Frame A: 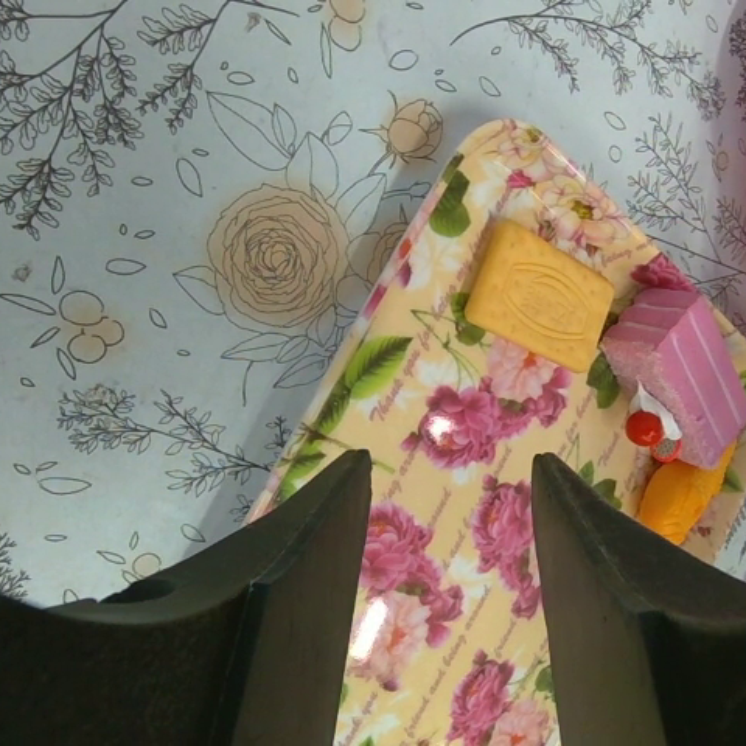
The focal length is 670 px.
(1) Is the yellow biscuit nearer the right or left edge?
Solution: right
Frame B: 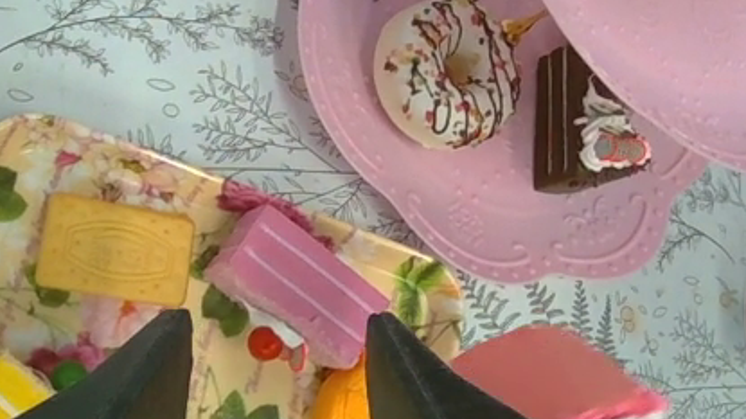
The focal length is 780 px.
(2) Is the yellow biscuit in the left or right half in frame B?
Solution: left
